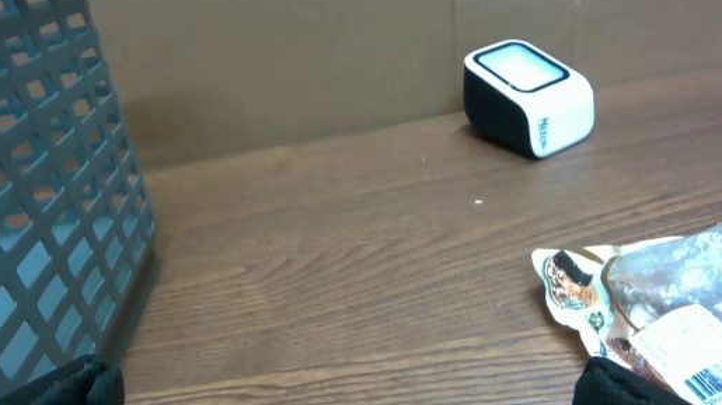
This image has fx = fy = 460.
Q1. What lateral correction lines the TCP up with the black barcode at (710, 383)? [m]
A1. 0.179 to the right

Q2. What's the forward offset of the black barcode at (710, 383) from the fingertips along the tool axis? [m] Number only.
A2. 0.087

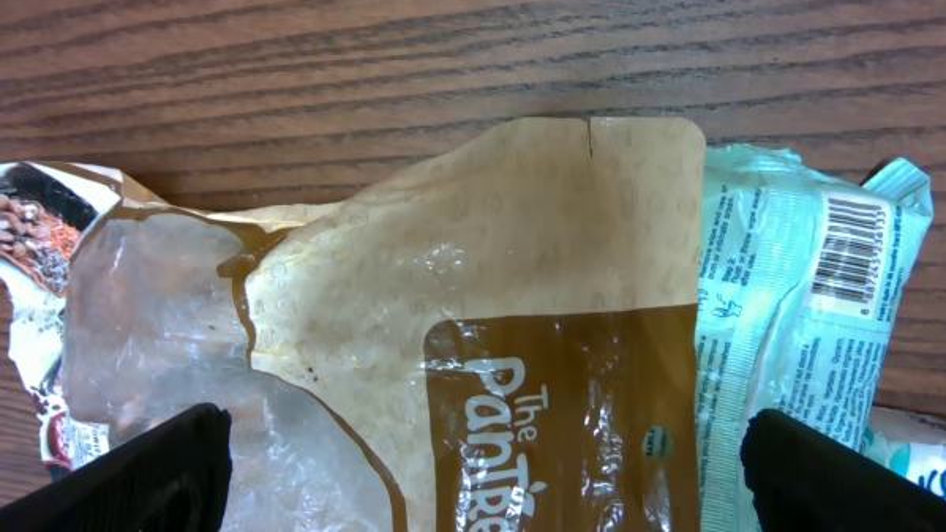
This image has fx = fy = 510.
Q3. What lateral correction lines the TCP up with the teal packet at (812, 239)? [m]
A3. 0.074 to the right

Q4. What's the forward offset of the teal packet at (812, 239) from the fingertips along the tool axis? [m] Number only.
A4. 0.039

